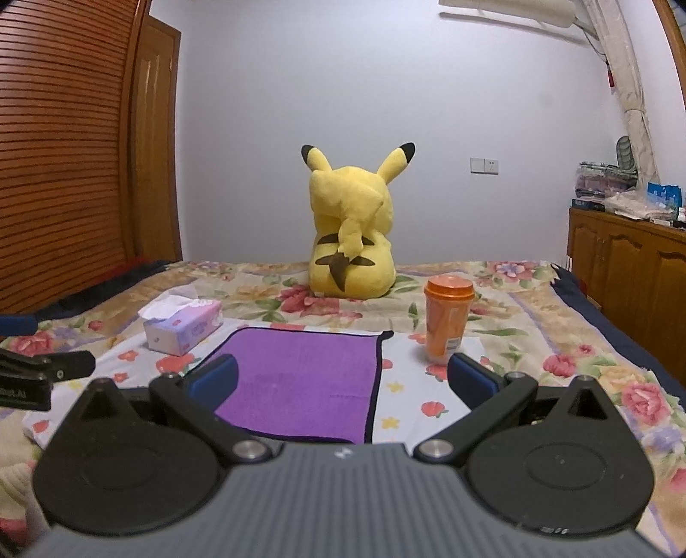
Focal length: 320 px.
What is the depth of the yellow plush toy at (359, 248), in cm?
87.0
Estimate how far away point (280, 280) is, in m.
1.034
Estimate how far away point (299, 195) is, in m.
1.829
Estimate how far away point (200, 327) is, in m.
0.562
